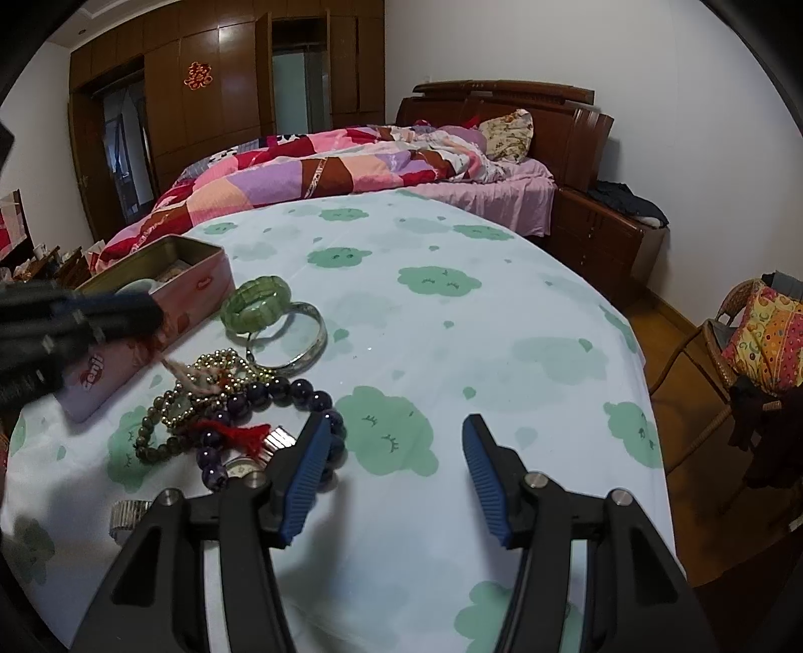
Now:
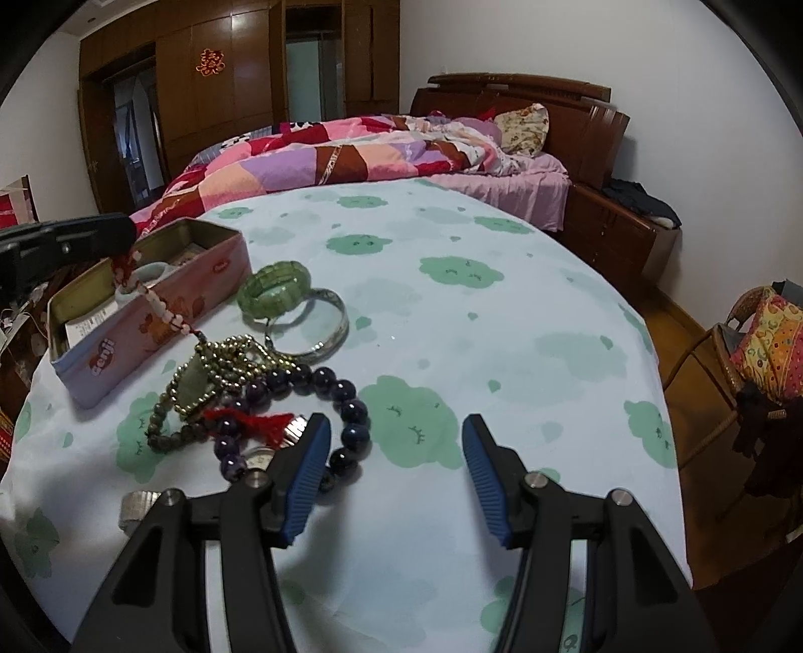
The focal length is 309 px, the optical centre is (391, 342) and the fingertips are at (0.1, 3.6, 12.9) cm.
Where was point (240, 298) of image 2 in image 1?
[222, 313]
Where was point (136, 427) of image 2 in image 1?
[126, 439]
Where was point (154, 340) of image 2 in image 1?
[141, 356]
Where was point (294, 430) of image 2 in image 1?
[273, 440]
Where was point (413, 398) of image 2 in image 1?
[389, 407]
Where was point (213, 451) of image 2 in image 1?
[196, 461]
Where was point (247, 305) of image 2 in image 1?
[229, 321]
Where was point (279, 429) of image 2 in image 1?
[257, 439]
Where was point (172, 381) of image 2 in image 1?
[159, 395]
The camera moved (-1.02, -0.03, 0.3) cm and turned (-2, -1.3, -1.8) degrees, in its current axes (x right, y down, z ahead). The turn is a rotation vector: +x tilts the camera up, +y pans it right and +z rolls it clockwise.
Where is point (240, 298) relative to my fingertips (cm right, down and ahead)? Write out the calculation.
In image 1: (222, 313)
Lens distortion: too large to triangulate
Depth by eye ≈ 20.9 cm
Right of the camera ≈ -11.3 cm
Down from the camera ≈ -3.4 cm
From the fingertips = (right, down, depth) - fingertips = (-11.3, -3.4, 20.9) - (0.1, 3.6, 12.9) = (-11.4, -7.0, 8.0) cm
Between the fingers? no
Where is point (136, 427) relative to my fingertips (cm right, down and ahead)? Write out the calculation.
In image 1: (126, 439)
Lens distortion: too large to triangulate
Depth by eye ≈ 13.9 cm
Right of the camera ≈ -16.1 cm
Down from the camera ≈ 5.3 cm
From the fingertips = (right, down, depth) - fingertips = (-16.1, 5.3, 13.9) - (0.1, 3.6, 12.9) = (-16.2, 1.7, 1.0) cm
Between the fingers? no
